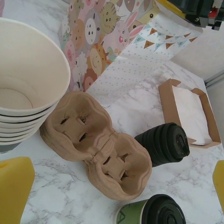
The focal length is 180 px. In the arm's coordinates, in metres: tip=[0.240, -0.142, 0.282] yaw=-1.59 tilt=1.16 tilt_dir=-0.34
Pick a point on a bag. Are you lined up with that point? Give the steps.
Bag: pixel (95, 42)
Going straight down, the gripper lands at: (21, 199)
Gap right in the picture ≈ 0.027 m
Gap up in the picture ≈ 0.248 m
Picture right, in the arm's axes = (cos(yaw), sin(yaw)) = (cos(-1.59), sin(-1.59)) = (-0.019, -1.000)
Picture up, in the arm's axes = (-sin(yaw), cos(yaw)) = (1.000, -0.019)
Move = gap right × picture right + gap up × picture up = 0.027 × (-0.019, -1.000) + 0.248 × (1.000, -0.019) = (0.247, -0.032) m
Goal = tip + move = (0.240, -0.142) + (0.247, -0.032) = (0.487, -0.174) m
Distance to move = √(0.247² + (-0.032)²) = 0.249 m
Lined up (within 0.02 m)? 0.249 ≥ 0.02, so no
